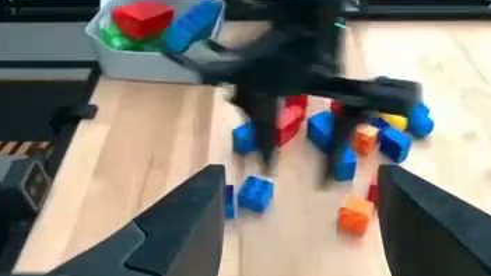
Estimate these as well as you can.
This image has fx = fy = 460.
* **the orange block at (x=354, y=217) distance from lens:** 48 cm
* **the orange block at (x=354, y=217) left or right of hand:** right
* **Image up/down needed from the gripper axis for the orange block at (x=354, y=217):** down
